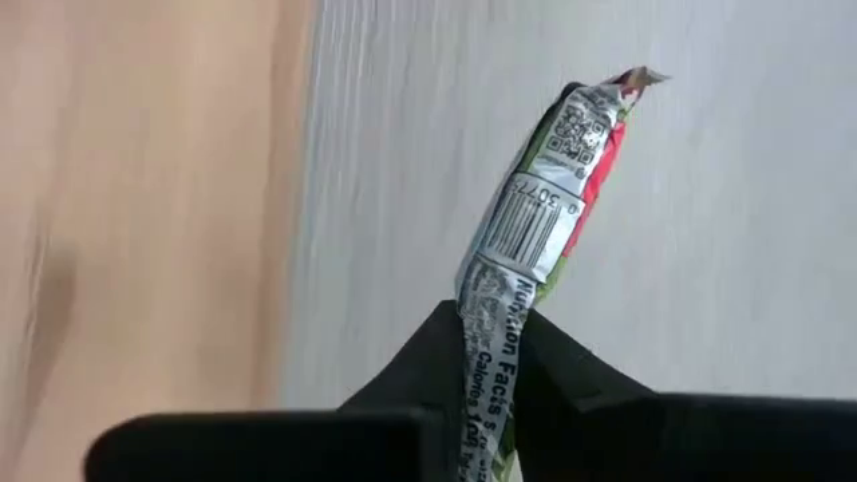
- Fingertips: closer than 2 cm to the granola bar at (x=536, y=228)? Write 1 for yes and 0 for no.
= 0
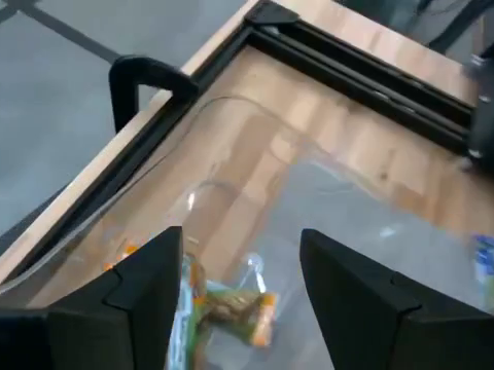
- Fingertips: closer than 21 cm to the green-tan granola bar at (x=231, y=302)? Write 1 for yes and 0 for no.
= 1
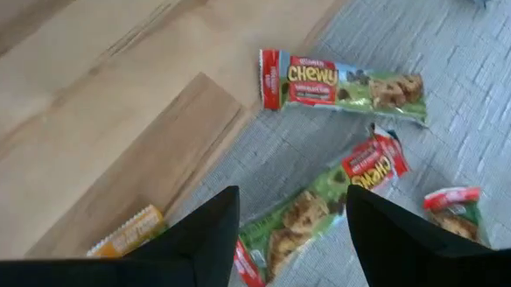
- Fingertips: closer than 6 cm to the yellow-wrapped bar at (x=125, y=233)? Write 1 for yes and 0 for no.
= 0
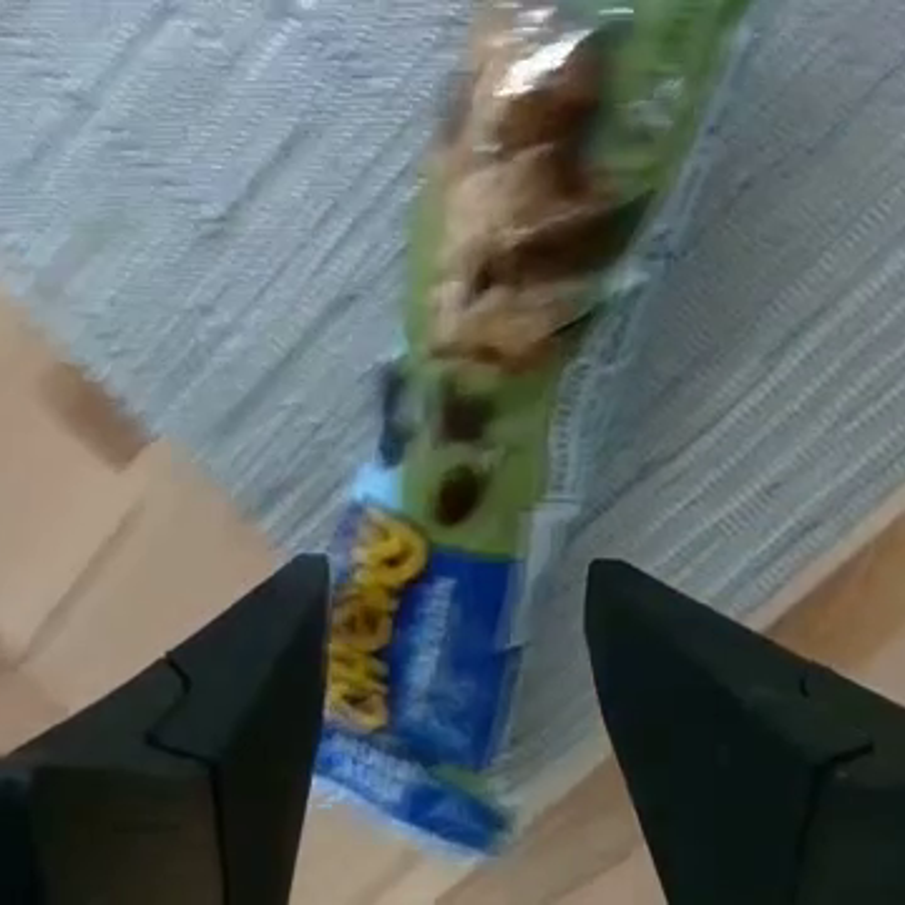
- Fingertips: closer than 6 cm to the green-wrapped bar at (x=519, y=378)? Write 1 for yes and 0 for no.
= 1
